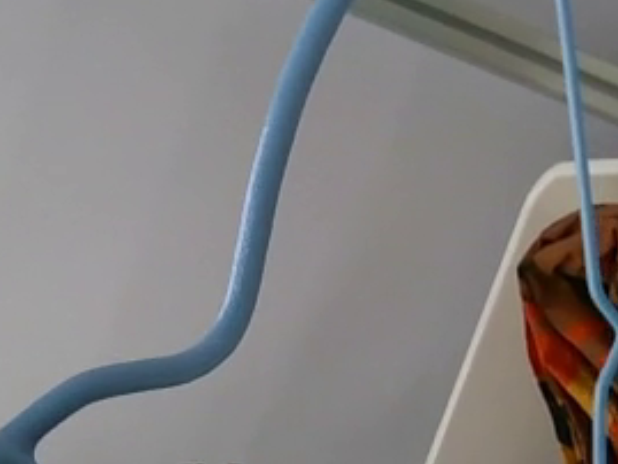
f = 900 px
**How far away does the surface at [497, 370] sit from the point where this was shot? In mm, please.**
roughly 760 millimetres

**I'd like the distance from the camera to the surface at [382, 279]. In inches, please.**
roughly 33.7 inches

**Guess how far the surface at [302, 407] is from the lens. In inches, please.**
roughly 34.2 inches

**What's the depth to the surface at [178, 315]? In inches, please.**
roughly 32.4 inches

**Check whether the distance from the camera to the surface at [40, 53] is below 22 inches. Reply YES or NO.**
NO

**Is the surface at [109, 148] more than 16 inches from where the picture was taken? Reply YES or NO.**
YES

